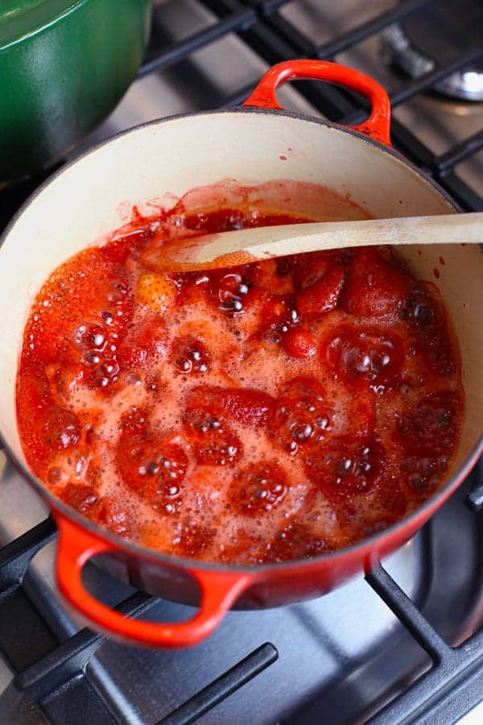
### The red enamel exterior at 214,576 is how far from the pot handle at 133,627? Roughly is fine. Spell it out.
Four centimetres.

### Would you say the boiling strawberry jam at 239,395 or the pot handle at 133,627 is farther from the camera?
The boiling strawberry jam.

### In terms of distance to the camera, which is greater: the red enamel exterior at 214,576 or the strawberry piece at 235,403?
The strawberry piece.

